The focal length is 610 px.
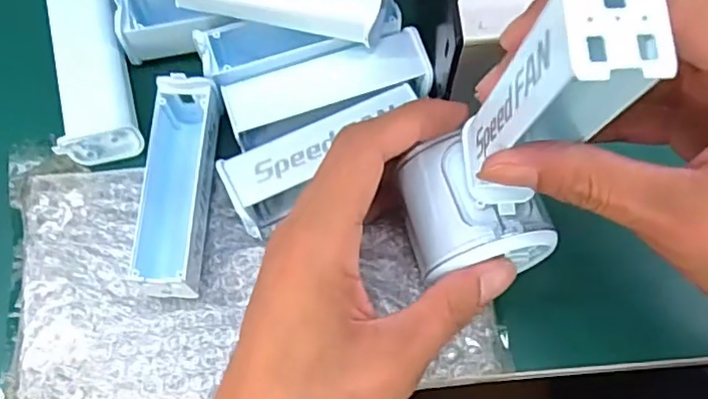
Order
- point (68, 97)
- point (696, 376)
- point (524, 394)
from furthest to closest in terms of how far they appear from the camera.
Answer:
point (524, 394)
point (696, 376)
point (68, 97)

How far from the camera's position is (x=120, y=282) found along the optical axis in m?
0.291

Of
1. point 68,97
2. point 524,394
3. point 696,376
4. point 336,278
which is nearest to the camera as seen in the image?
point 336,278

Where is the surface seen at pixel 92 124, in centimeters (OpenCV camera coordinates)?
(-13.0, -3.6, 30.5)

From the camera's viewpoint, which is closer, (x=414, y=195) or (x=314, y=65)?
(x=414, y=195)

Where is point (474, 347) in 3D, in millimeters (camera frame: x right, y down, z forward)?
(55, 68, 279)

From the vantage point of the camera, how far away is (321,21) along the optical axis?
291 mm

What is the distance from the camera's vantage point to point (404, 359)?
223mm

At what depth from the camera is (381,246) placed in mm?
298

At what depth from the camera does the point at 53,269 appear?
11.53 inches

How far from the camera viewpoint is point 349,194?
22.8cm

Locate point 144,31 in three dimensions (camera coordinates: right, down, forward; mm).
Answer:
(-106, -84, 316)

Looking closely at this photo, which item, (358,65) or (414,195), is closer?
(414,195)

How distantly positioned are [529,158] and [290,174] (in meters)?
0.120

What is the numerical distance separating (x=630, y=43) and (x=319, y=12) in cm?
16.4

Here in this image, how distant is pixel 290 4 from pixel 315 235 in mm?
124

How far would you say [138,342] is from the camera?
0.279m

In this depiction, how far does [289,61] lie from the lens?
1.014ft

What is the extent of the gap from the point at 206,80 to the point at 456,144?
126mm

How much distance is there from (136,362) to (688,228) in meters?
0.230

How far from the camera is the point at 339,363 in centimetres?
21.6

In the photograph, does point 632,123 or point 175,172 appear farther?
point 175,172

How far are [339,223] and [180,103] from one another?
129mm
